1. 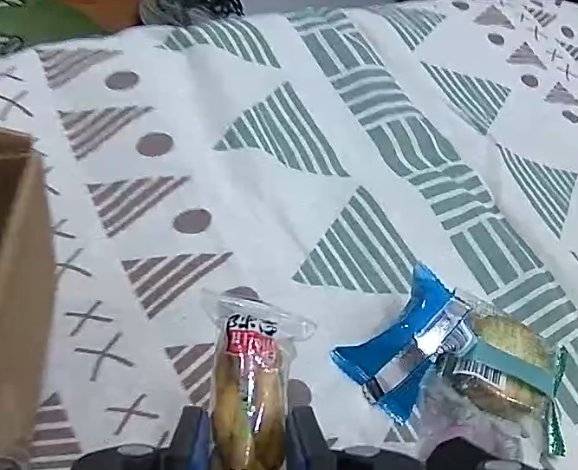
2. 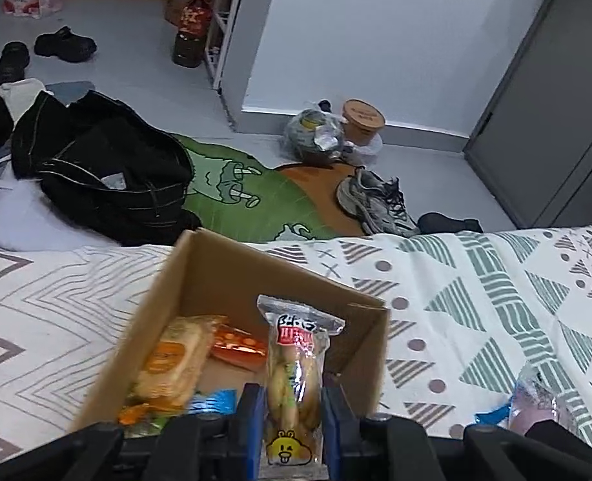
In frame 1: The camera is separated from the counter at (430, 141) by 38.1 centimetres.
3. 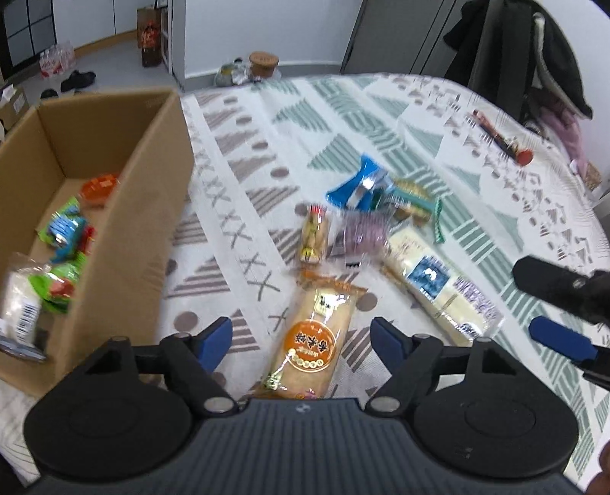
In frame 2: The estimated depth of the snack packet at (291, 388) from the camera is 14.1 centimetres.
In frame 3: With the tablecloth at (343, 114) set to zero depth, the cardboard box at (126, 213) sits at -21.7 centimetres.
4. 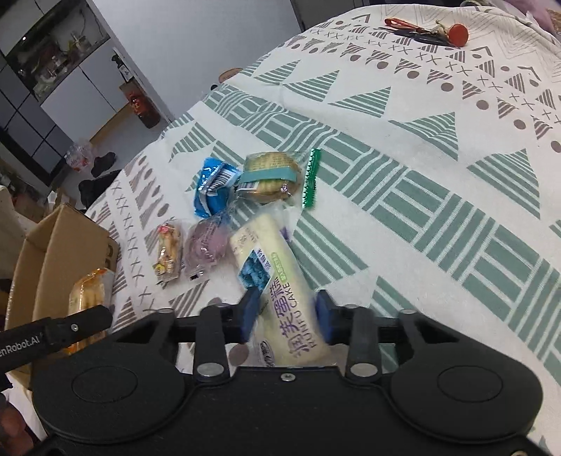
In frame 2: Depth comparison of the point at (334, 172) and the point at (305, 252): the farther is the point at (334, 172).
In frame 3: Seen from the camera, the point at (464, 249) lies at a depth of 25.1 centimetres.
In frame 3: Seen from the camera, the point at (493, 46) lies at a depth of 44.7 centimetres.
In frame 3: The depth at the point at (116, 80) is 105.5 centimetres.
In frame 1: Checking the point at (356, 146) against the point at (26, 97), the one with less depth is the point at (26, 97).
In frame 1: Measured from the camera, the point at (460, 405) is 27.3 centimetres away.
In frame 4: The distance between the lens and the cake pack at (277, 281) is 13.9 centimetres.
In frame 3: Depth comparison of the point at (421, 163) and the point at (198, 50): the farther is the point at (198, 50).
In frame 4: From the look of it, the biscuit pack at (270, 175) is 21.4 centimetres from the camera.
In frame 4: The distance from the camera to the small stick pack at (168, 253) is 21.2 centimetres.
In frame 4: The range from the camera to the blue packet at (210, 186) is 21.8 centimetres.
